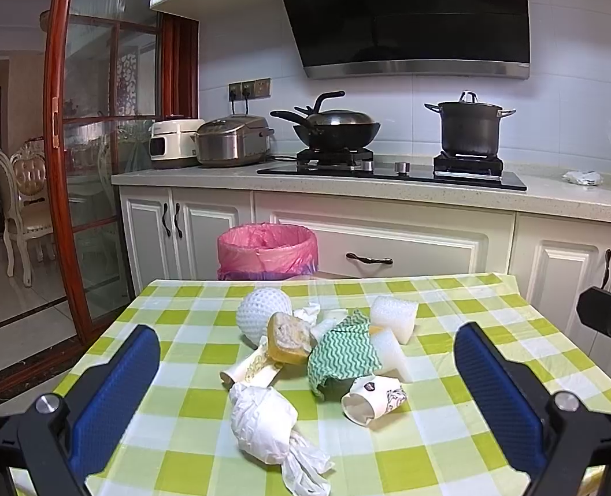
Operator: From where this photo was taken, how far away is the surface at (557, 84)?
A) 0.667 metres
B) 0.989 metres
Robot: B
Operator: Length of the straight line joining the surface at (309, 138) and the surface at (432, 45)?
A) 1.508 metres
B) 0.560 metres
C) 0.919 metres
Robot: B
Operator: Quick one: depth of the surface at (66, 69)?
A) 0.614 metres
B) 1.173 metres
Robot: B
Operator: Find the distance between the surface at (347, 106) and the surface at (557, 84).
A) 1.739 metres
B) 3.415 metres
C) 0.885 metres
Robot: C
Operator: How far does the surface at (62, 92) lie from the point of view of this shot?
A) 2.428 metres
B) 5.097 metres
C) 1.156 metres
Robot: C
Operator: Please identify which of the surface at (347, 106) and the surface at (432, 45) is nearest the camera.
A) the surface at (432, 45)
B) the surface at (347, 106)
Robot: A
